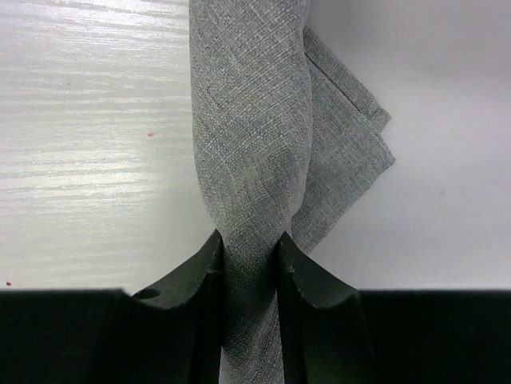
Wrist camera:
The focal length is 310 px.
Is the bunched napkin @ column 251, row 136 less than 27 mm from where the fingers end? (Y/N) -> N
